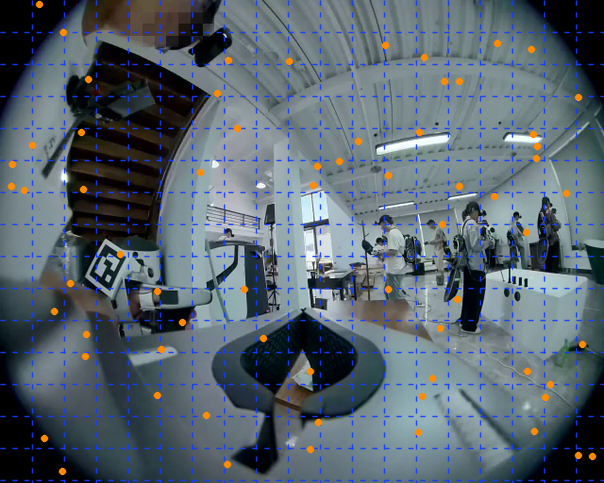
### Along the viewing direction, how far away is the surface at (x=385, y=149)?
Approximately 1.61 metres

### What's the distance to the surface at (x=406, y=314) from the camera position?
Approximately 0.69 metres

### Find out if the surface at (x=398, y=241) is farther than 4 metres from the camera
No

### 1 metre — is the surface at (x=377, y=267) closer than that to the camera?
No

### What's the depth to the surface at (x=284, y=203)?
Approximately 1.48 metres

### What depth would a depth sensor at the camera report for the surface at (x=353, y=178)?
Approximately 2.68 metres

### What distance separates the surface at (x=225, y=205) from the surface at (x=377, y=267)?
Approximately 6.68 metres

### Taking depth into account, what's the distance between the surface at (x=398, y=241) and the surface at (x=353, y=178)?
Approximately 1.61 metres

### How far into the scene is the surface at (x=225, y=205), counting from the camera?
Approximately 6.17 metres

